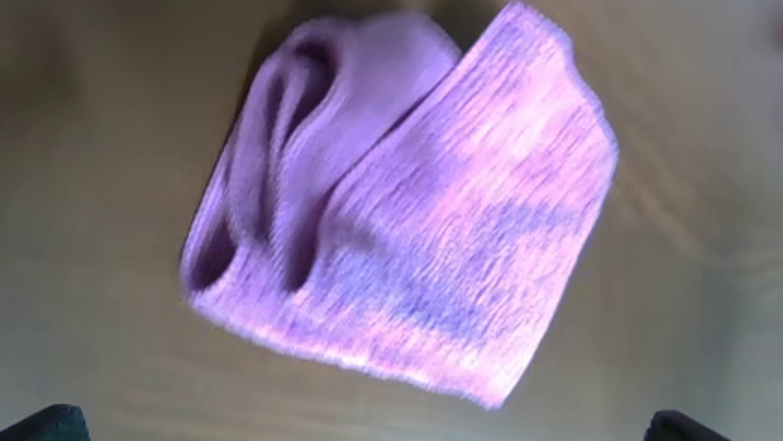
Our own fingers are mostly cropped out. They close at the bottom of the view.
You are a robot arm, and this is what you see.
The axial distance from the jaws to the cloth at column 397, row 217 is 120 mm.
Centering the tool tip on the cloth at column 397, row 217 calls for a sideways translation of 14 mm right.
